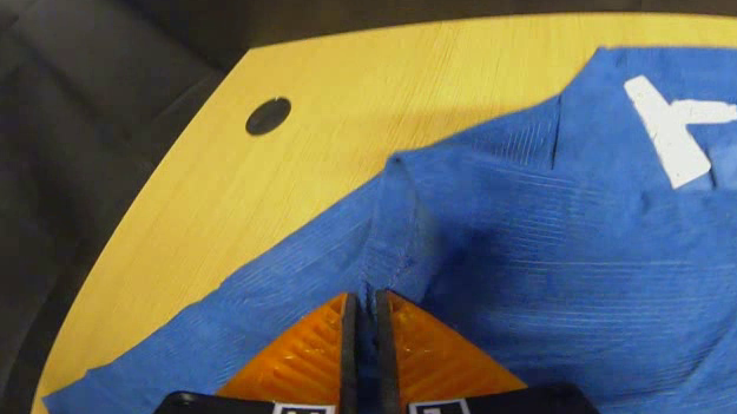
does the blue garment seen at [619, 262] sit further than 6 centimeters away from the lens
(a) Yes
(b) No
(a)

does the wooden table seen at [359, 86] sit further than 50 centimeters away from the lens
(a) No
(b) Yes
(a)

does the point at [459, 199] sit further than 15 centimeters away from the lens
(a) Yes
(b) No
(a)

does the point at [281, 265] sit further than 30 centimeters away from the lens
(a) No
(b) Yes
(a)

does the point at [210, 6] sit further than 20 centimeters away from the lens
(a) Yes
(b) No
(a)

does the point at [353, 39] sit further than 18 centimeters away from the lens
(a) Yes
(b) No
(a)

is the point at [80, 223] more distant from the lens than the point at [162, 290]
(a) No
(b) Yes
(b)

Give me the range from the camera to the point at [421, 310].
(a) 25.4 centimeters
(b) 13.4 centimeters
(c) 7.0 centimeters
(b)

